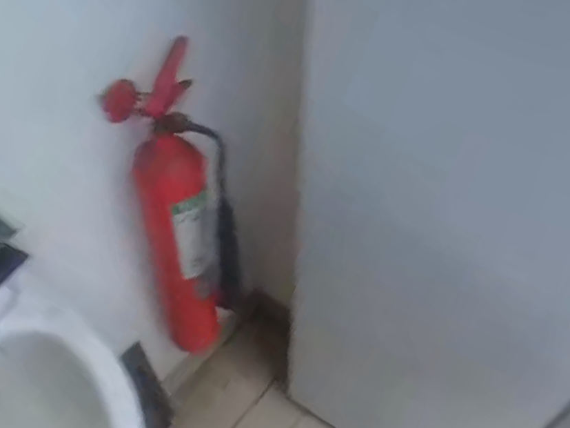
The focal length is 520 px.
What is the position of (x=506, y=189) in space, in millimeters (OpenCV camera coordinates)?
(283, -31, 662)

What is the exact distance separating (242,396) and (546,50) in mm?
1148

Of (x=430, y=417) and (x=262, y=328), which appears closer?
(x=430, y=417)

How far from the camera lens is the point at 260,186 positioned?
3.446 ft

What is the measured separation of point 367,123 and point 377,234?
8.64 inches

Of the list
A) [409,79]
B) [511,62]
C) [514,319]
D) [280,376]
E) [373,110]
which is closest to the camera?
[511,62]

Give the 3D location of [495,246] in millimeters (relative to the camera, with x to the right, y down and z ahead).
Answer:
(303, 46, 747)

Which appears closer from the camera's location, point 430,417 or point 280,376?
point 430,417

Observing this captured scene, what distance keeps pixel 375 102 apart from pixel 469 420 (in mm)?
643

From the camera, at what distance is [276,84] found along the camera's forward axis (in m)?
0.81

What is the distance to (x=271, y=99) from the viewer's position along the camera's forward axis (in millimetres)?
841

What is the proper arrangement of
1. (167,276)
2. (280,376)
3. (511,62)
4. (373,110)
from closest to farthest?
1. (511,62)
2. (373,110)
3. (167,276)
4. (280,376)

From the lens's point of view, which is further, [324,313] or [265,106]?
[324,313]

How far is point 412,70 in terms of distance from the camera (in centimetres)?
57.2

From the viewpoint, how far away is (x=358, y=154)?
749 millimetres

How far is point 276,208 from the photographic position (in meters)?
1.10

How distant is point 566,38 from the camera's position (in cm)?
41.4

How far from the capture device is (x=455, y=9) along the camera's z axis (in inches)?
17.61

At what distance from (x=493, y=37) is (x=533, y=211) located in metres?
0.29

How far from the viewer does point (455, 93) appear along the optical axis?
0.57m

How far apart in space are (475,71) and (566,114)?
0.10 metres

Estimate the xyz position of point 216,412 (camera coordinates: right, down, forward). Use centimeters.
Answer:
(-17.4, 50.6, 132.7)

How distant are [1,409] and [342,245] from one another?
550 millimetres
